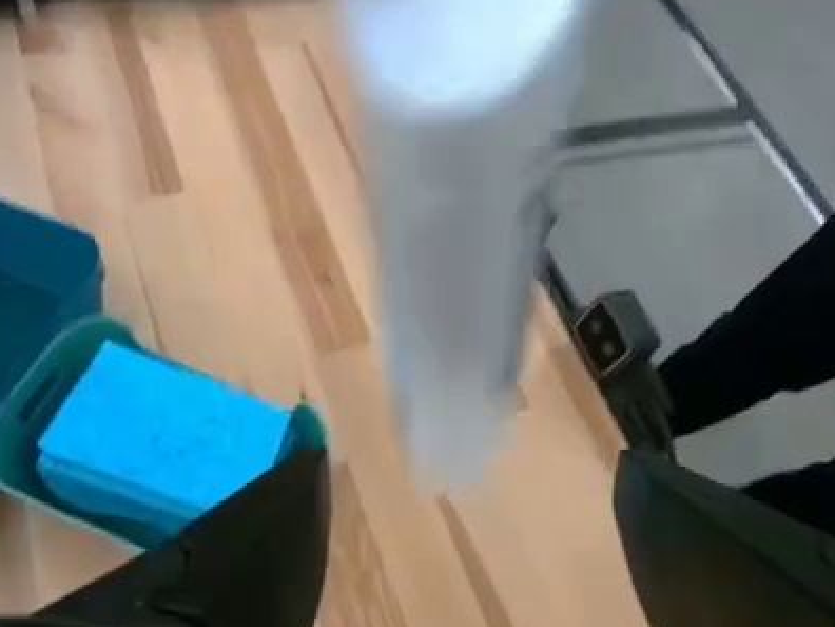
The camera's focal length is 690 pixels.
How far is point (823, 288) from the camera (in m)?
0.800
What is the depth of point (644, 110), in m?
1.945
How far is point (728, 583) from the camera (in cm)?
7.4
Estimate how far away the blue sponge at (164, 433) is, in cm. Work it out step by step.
True size ≈ 7.6 cm
Edges: (133, 517), (188, 371)
Size in pixels = √((188 - 133)² + (517 - 371)²) = 156 px
Depth = focal length × true size / size in pixels = 690 × 7.6 / 156 = 33.6 cm
